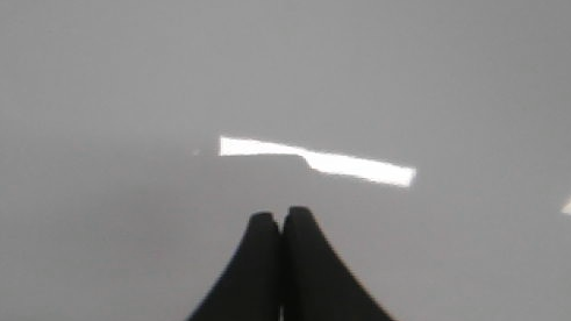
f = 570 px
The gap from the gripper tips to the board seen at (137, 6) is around 112 millimeters.
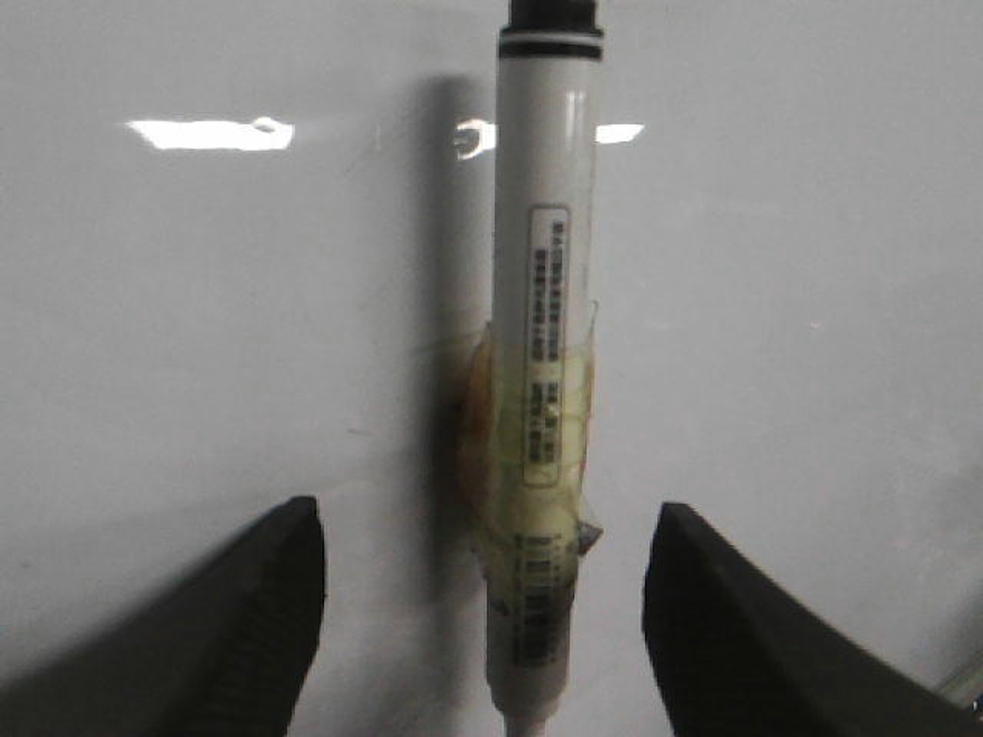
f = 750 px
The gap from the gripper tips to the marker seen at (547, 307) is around 40 millimeters.
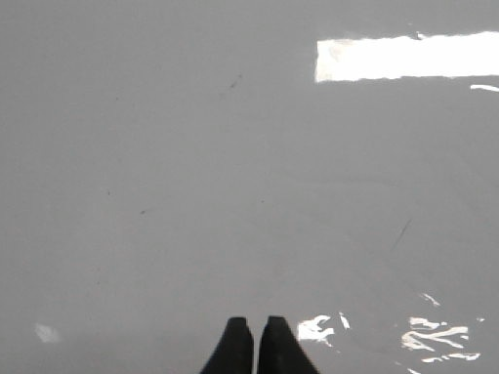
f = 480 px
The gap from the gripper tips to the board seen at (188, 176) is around 109 millimeters.
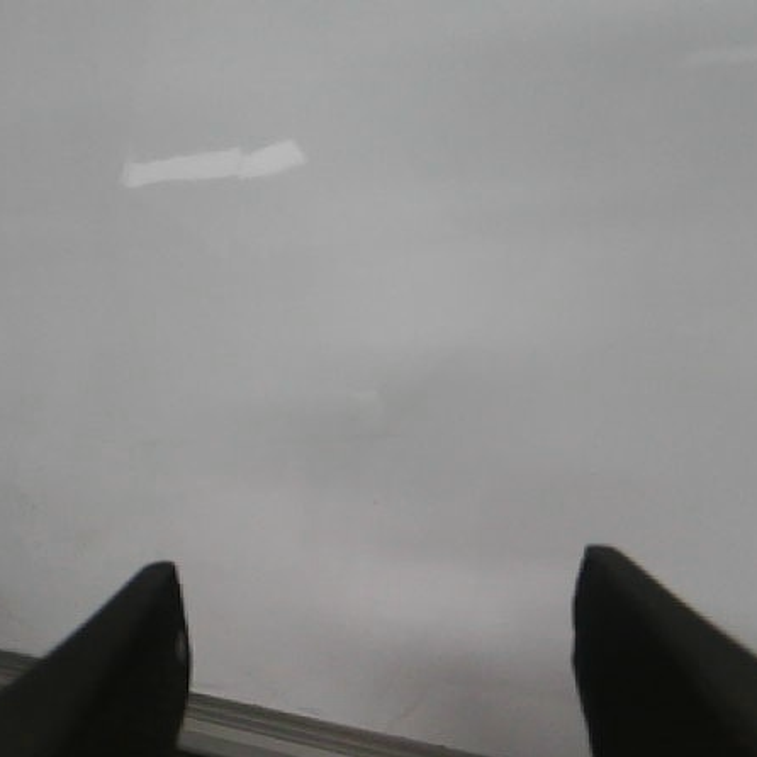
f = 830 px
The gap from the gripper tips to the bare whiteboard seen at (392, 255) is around 104 millimeters.
